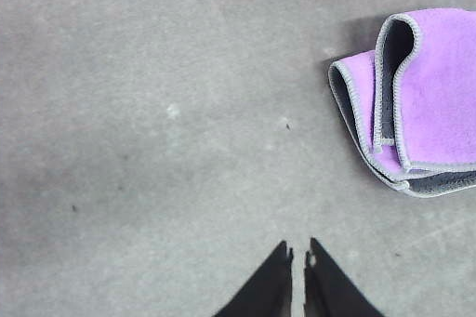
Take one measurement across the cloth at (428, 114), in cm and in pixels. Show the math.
Actual span ≈ 13.3 cm
Endpoints: (403, 13), (448, 191)
Span in the image = √((448 − 403)² + (191 − 13)²) = 184 px
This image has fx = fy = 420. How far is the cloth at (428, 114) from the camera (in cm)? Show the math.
Distance from the camera = focal length × actual span / span in the image = 420 × 13.3 / 184 = 30.4 cm
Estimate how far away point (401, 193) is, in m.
0.320
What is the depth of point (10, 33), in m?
0.277
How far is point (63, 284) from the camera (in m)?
0.255
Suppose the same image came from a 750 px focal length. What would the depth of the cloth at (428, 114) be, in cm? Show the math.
Distance from the camera = focal length × actual span / span in the image = 750 × 13.3 / 184 = 54.2 cm
